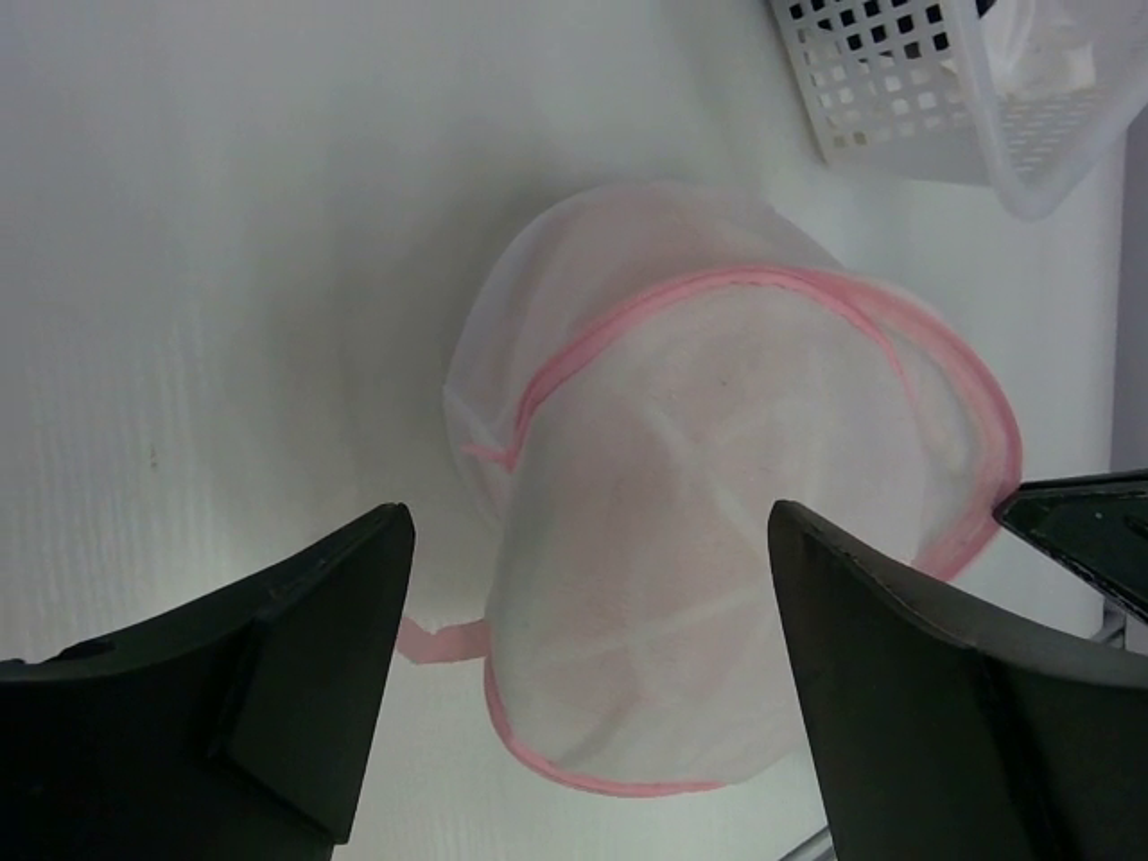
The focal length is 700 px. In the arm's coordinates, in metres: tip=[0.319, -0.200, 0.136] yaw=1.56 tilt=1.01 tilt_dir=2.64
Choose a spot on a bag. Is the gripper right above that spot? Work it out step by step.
Bag: pixel (671, 368)
Spot straight below the gripper: (512, 506)
Gap right in the picture ≈ 0.035 m
Gap up in the picture ≈ 0.034 m
Picture right, in the arm's axes = (cos(yaw), sin(yaw)) = (cos(1.56), sin(1.56)) = (0.011, 1.000)
Picture up, in the arm's axes = (-sin(yaw), cos(yaw)) = (-1.000, 0.011)
Move = gap right * picture right + gap up * picture up = 0.035 * (0.011, 1.000) + 0.034 * (-1.000, 0.011) = (-0.034, 0.035) m
New position = tip + move = (0.319, -0.200) + (-0.034, 0.035) = (0.285, -0.165) m
Distance to move = sqrt((-0.034)^2 + 0.035^2) = 0.049 m
Lined up (within 0.02 m)? 0.049 >= 0.02, so no
